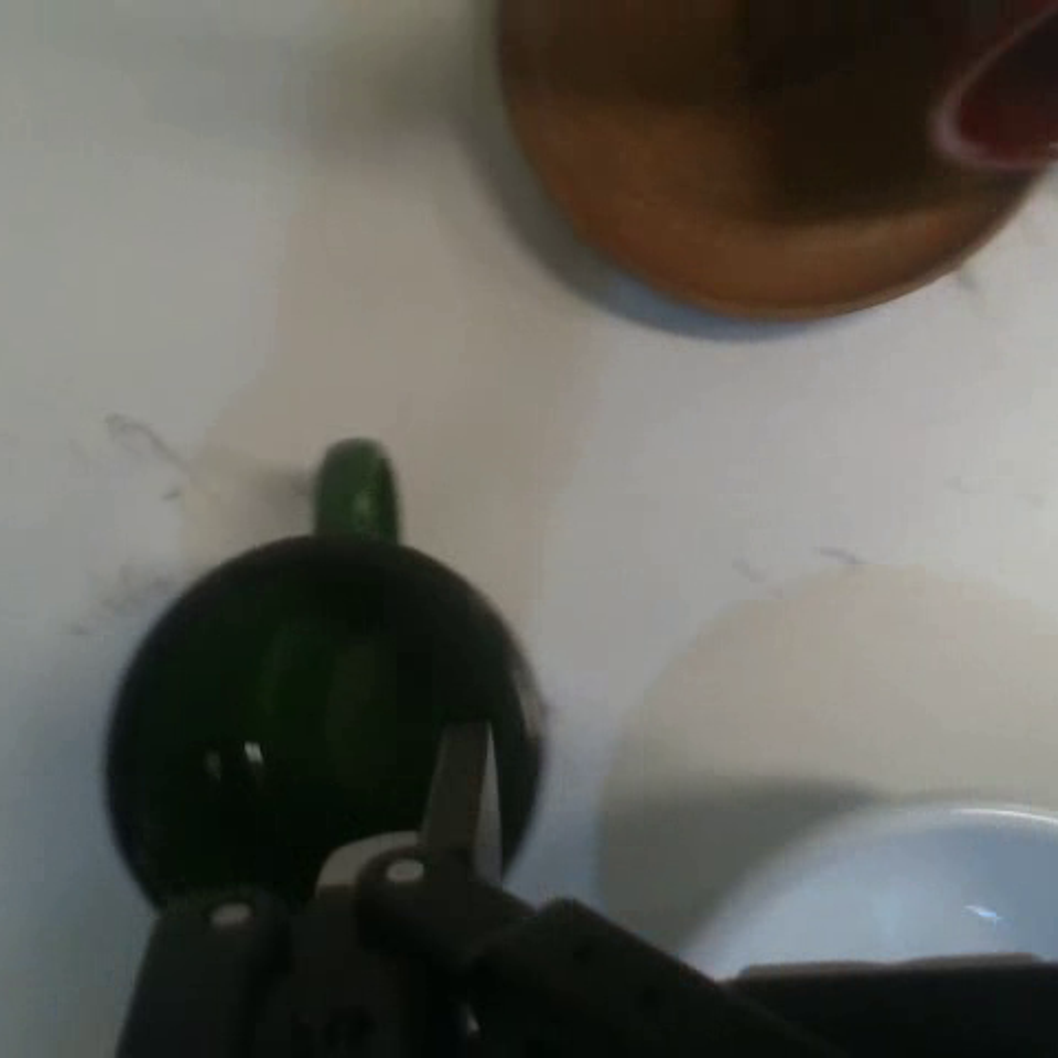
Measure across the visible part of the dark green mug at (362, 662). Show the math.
Actual size ≈ 8.8 cm
Edge pixels: (114, 714), (507, 633)
Size in pixels = √((507 - 114)² + (714 - 633)²) = 401 px
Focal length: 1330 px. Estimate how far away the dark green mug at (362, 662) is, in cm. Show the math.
Distance = focal length · actual size / size in pixels = 1330 · 8.8 / 401 = 29.2 cm
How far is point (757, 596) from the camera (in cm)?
34.9
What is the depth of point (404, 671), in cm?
30.7
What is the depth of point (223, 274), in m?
0.355
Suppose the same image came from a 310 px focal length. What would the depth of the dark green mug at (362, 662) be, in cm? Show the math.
Distance = focal length · actual size / size in pixels = 310 · 8.8 / 401 = 6.8 cm
